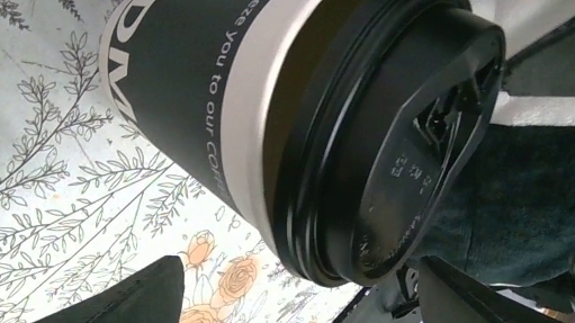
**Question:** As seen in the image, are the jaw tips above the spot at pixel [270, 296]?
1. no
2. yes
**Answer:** 2. yes

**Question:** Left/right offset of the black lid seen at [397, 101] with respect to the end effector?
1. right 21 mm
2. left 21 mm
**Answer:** 1. right 21 mm

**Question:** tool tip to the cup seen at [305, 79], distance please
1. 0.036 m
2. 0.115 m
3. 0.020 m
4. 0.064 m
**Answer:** 4. 0.064 m

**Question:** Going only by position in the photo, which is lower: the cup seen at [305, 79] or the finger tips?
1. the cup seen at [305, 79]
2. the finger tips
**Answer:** 2. the finger tips

